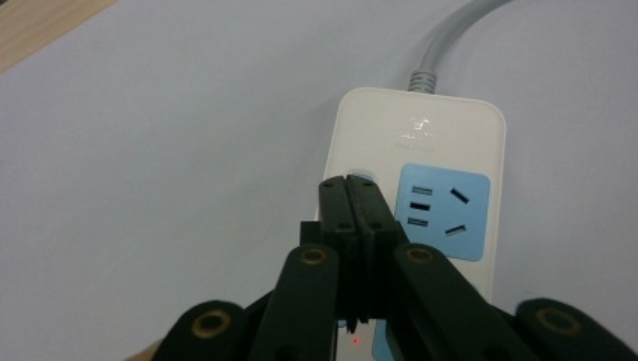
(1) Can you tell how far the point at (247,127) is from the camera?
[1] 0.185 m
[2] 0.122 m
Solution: 1
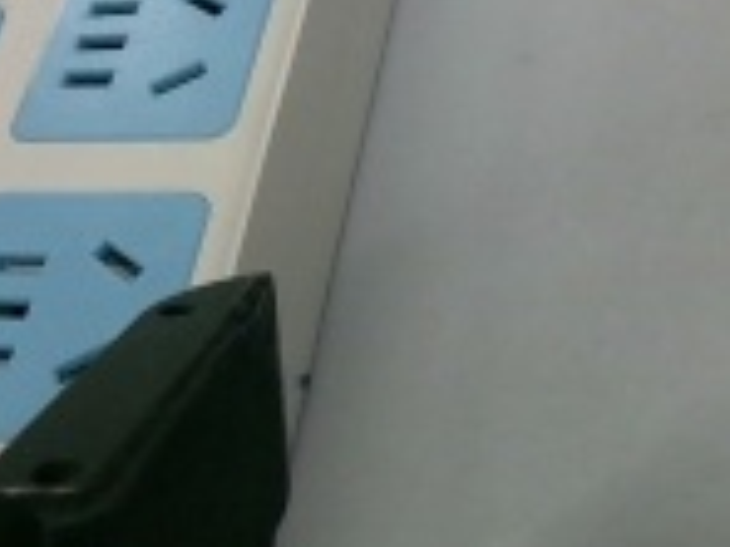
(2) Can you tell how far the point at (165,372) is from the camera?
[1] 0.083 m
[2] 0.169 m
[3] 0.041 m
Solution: 1
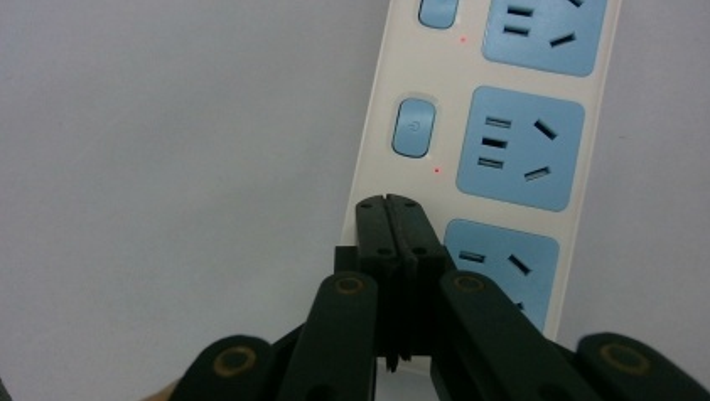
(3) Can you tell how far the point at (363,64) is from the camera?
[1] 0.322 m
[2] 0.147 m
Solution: 2
